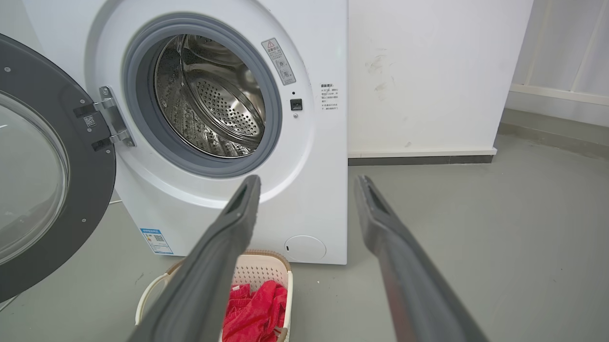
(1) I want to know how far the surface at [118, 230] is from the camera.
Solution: 93.1 centimeters or so.
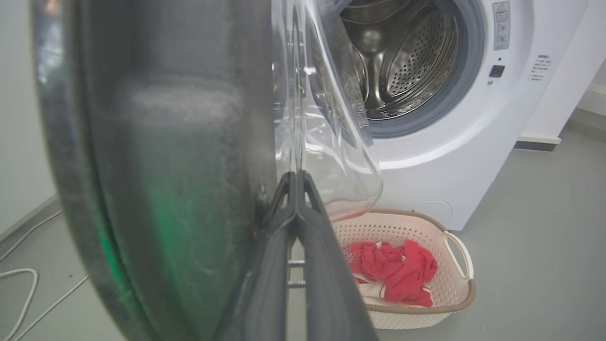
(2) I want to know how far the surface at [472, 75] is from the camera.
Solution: 45.6 centimeters or so.
